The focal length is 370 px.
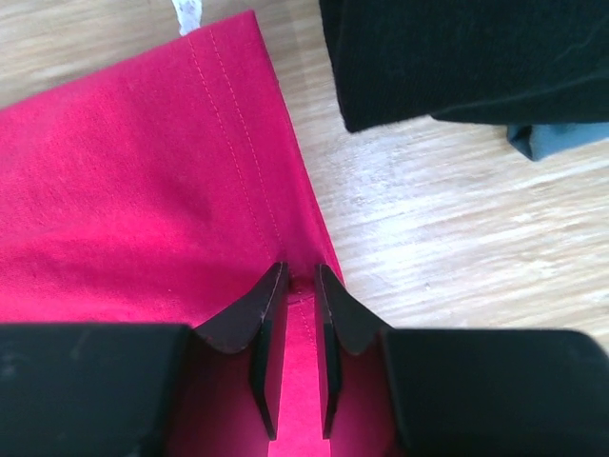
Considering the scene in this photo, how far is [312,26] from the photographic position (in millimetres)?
128

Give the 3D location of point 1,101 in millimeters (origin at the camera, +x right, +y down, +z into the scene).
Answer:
(-106, -44, 128)

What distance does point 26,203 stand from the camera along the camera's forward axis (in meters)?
0.129

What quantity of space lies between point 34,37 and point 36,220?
0.061 metres

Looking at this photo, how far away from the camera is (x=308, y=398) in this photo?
0.575 feet

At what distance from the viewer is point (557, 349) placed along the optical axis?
3.4 centimetres

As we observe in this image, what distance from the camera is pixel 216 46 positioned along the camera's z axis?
125 mm

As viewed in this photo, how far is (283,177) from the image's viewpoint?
140 mm

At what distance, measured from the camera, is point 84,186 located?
0.129m

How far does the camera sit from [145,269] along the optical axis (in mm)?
141

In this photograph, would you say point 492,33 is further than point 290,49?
No

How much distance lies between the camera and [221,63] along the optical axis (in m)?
0.127

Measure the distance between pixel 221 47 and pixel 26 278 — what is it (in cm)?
11.0

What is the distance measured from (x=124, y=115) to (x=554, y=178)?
0.548 ft

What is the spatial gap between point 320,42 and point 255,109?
1.28 inches

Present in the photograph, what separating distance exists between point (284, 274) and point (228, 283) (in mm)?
28

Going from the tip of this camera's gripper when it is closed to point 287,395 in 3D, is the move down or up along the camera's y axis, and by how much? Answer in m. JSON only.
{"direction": "down", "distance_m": 0.060}

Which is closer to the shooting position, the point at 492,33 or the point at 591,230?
the point at 492,33

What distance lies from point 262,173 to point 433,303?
9.4cm

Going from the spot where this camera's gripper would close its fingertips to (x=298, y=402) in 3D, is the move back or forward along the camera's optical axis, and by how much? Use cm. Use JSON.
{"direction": "forward", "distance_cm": 2.6}

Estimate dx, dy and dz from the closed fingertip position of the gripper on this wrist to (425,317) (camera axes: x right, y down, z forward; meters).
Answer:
(0.057, 0.022, 0.018)

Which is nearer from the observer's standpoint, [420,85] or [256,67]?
[420,85]

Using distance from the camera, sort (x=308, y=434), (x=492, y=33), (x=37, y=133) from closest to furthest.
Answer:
(x=492, y=33)
(x=37, y=133)
(x=308, y=434)

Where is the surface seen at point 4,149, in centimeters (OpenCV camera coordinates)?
(-10.3, -2.7, 12.6)

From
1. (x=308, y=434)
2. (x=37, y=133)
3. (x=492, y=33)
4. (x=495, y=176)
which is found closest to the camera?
(x=492, y=33)

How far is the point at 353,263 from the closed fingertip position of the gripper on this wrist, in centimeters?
2.4

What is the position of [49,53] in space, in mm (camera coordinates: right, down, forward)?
(-87, -59, 125)
